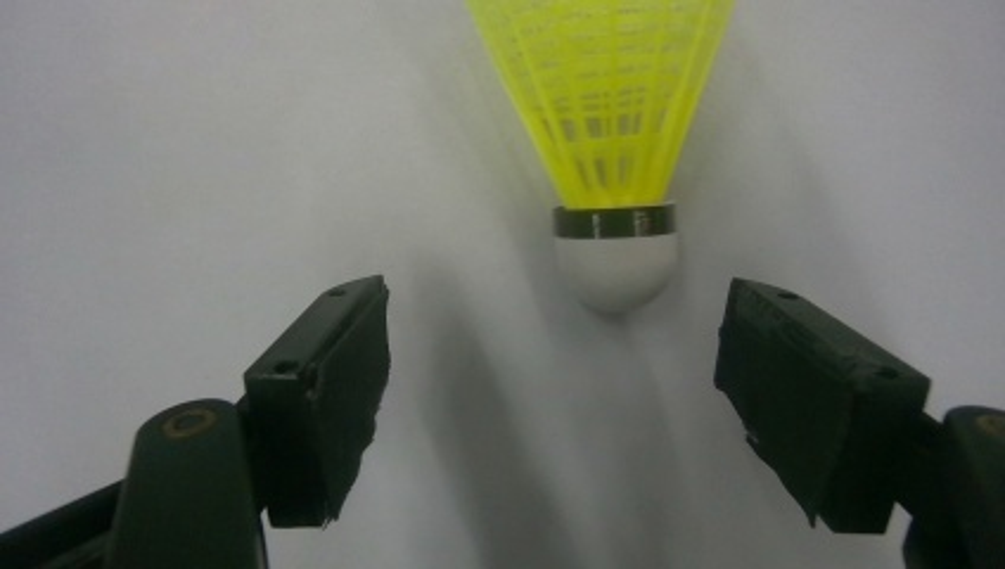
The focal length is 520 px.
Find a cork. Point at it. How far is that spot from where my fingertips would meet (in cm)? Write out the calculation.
Where the fingertips would meet: pixel (542, 314), depth ≈ 11.2 cm
Cork: pixel (615, 264), depth ≈ 10.7 cm
Forward = object depth − fingertip depth = 10.7 − 11.2 = -0.5 cm
Right of the fingertips ≈ 1.5 cm
Down from the fingertips ≈ -1.1 cm
Distance = √(forward² + right² + down²) = √((-0.5)² + 1.5² + (-1.1)²) = 1.9 cm
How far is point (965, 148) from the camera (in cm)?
13.7
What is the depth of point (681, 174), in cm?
13.4
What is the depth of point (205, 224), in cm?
12.9
